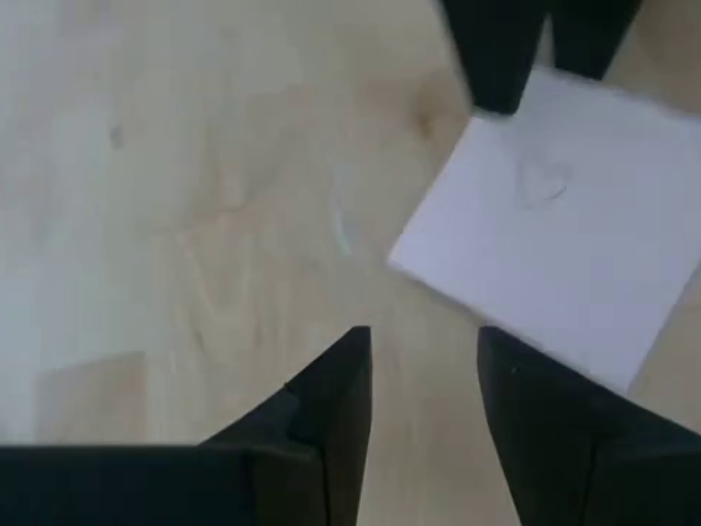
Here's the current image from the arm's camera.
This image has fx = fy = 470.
Let me know the depth of the surface at [12, 335]. In centimeters, please. Return JSON.
Answer:
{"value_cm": 19.8}
Give me the range from the camera to the surface at [136, 122]. In centimeters, please. Return JSON.
Answer:
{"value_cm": 20.3}
How far from the camera would you say the surface at [205, 132] is (centimeters)? Return JSON.
Answer:
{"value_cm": 19.0}
Estimate how far from the lens the surface at [317, 145] is. In centimeters, please. Return JSON.
Answer:
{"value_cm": 17.2}
Where along the depth axis is the surface at [346, 41], counting from the camera (centimeters)? Return JSON.
Answer:
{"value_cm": 17.8}
Which is the closer of the two, the surface at [180, 72] or the surface at [322, 310]? Return JSON.
Answer:
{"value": "surface at [322, 310]"}
Find the real distance, not the image one, between the surface at [136, 122] and the surface at [180, 72]. In centimeters, please. Return JSON.
Answer:
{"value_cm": 2.8}
